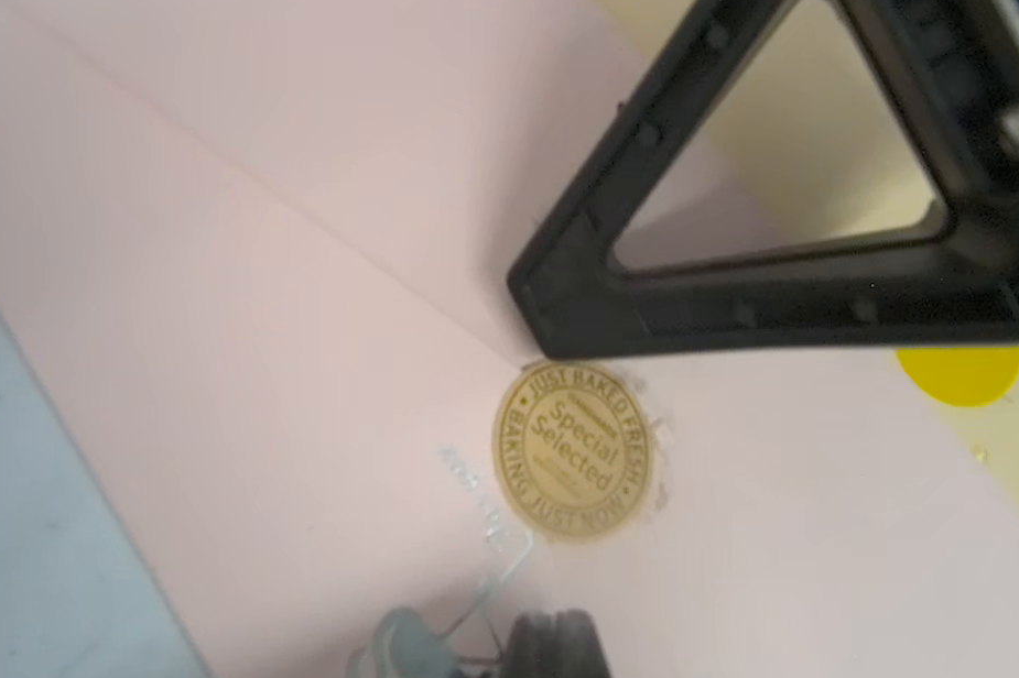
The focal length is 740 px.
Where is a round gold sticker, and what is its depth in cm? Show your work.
Pixel: (573, 434)
Edges: (495, 451), (649, 451)
Apparent size = 649 - 495 = 154 px
Physical size ~ 2.4 cm
Distance from the camera = focal length * physical size / apparent size = 740 * 2.4 / 154 = 11.5 cm
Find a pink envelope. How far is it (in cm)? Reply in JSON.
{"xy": [250, 122], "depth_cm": 11.8}
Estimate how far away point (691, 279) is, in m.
0.10
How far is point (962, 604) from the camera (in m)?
0.12
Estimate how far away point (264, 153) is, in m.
0.12
